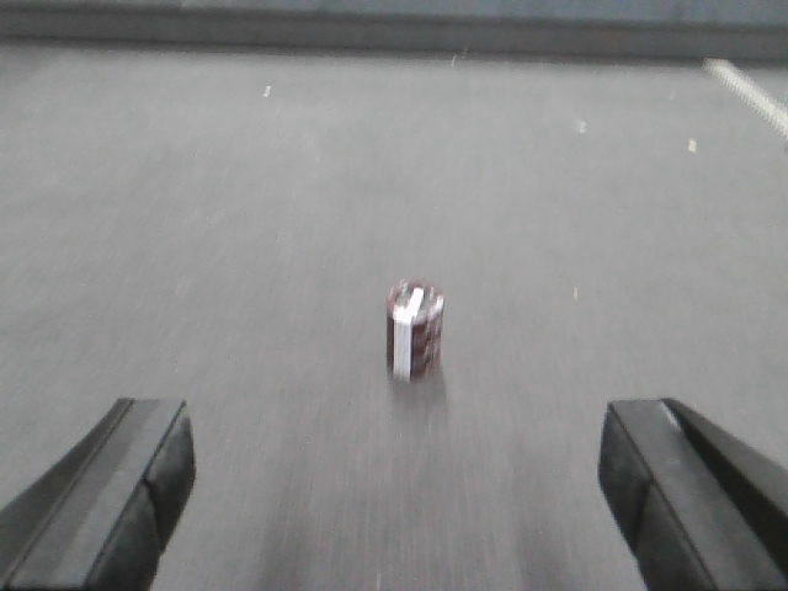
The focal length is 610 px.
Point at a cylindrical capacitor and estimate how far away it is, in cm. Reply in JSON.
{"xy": [414, 307], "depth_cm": 30.7}
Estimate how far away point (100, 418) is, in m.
0.306
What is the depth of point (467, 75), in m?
0.651
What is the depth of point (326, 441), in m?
0.293
